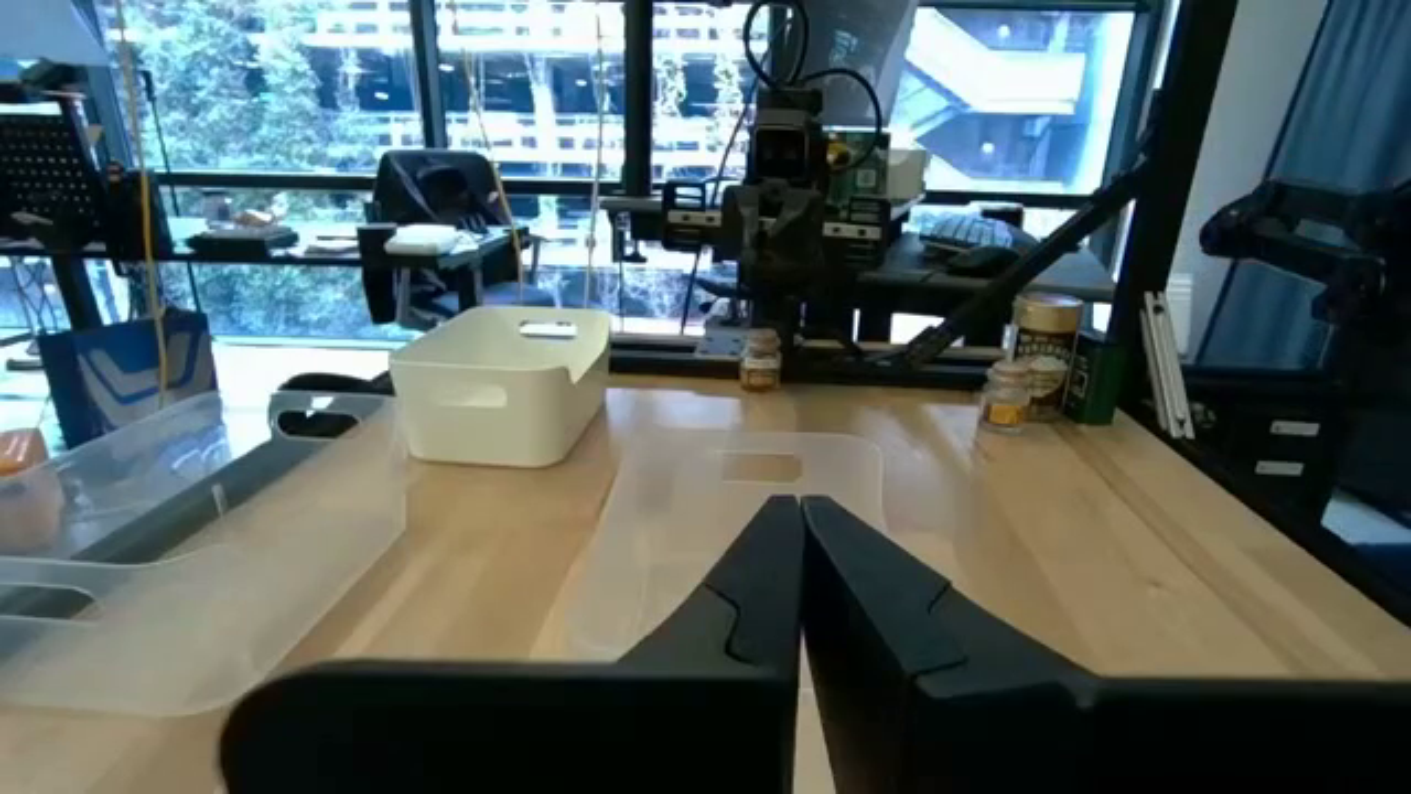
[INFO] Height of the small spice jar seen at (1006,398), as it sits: 4.9cm
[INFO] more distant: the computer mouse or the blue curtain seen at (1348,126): the blue curtain
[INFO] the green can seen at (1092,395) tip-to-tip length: 7.8cm
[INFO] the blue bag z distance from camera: 237.3cm
